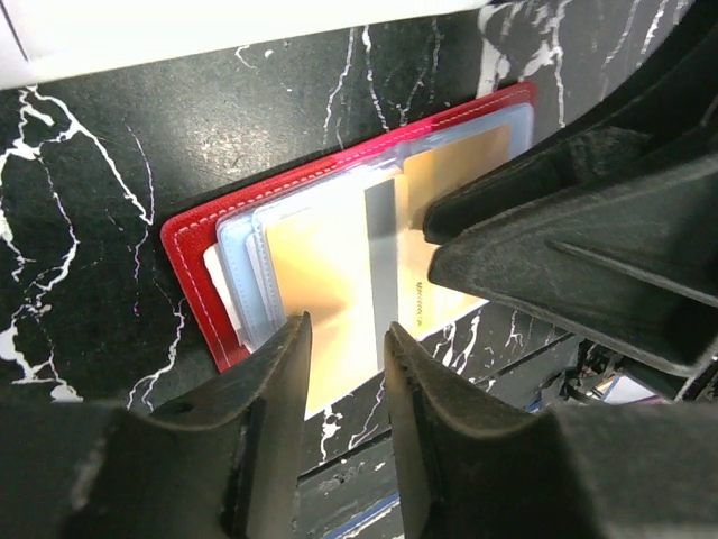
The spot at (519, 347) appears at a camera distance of 30.0cm.
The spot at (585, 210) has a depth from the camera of 11.9cm.
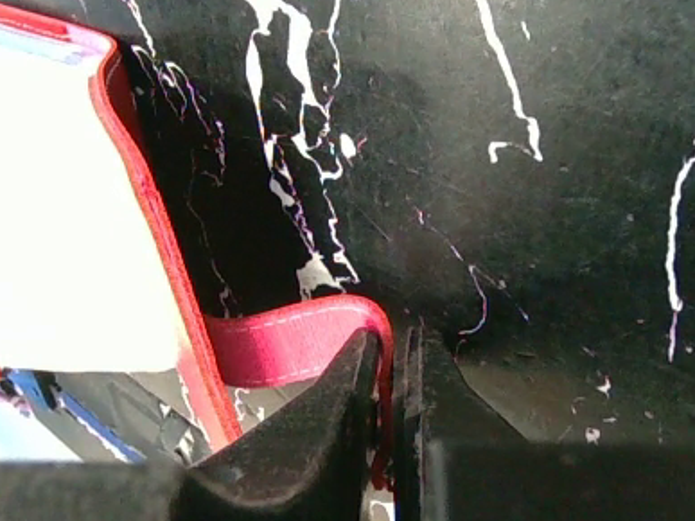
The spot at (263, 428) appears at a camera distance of 9.1cm.
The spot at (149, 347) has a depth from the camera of 19.9cm.
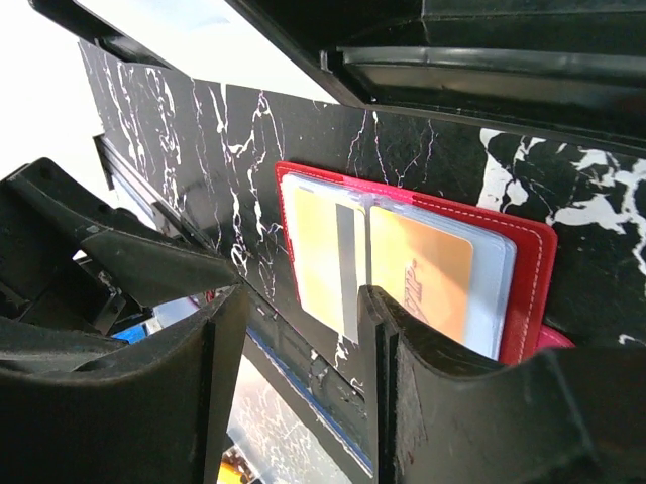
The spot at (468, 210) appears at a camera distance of 15.0cm.
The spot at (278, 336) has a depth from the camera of 36.3cm.
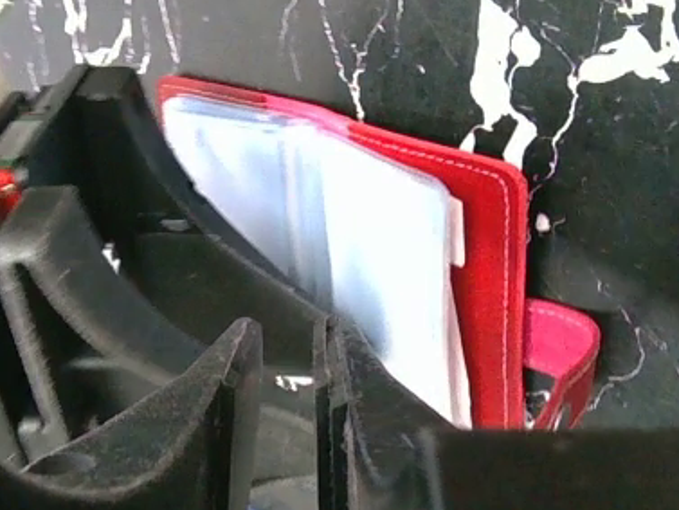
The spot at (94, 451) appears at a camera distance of 7.6cm.
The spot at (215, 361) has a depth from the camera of 11.1cm.
